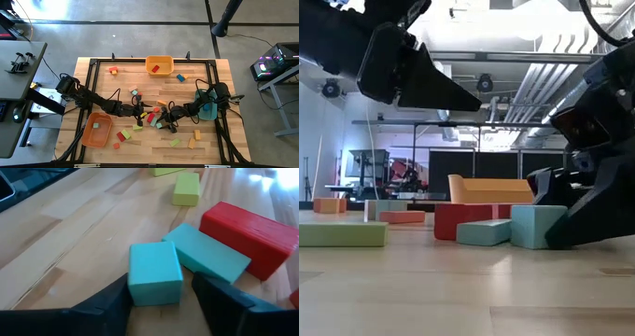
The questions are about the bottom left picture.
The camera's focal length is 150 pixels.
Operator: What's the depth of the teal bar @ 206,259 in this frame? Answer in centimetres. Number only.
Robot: 9.6
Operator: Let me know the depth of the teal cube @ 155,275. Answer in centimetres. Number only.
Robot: 7.8
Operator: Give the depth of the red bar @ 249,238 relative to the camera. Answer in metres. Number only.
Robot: 0.091
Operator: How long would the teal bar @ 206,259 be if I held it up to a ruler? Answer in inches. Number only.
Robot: 2.1
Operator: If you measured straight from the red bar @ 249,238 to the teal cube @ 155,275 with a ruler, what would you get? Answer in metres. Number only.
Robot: 0.062
